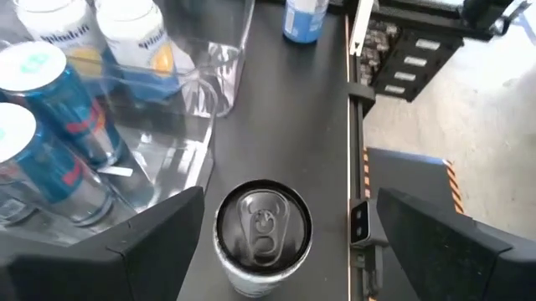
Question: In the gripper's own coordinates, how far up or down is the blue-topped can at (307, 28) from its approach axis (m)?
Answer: Up by 0.10 m

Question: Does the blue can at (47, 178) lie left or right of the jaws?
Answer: Left

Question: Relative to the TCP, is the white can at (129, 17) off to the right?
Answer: Nope

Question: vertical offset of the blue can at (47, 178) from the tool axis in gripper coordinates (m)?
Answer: Down by 0.03 m

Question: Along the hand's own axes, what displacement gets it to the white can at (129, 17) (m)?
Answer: Left by 0.15 m, up by 0.09 m and forward by 0.20 m

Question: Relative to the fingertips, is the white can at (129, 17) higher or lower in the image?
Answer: Higher

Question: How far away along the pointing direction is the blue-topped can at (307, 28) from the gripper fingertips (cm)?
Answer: ~39 cm

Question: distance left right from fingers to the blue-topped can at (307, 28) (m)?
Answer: Right by 0.05 m

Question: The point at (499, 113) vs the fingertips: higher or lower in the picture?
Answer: Higher

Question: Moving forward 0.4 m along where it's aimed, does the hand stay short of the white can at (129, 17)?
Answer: Nope

